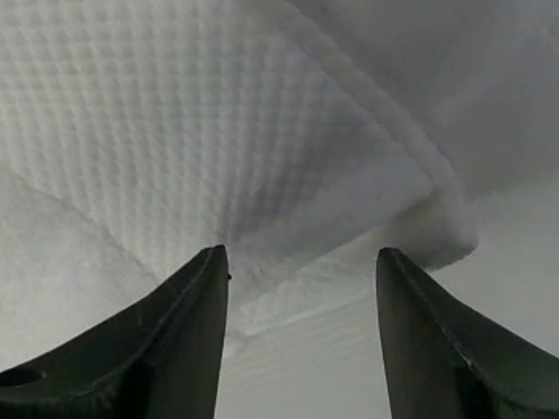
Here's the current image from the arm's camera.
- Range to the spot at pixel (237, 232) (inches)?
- Around 6.3 in
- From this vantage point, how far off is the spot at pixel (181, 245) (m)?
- Around 0.167 m
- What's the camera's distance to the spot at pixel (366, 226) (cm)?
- Around 15.1 cm
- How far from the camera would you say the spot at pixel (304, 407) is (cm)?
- Around 22.4 cm
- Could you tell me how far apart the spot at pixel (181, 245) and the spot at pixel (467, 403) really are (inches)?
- Around 4.4 in
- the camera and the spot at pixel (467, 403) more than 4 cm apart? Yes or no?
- Yes
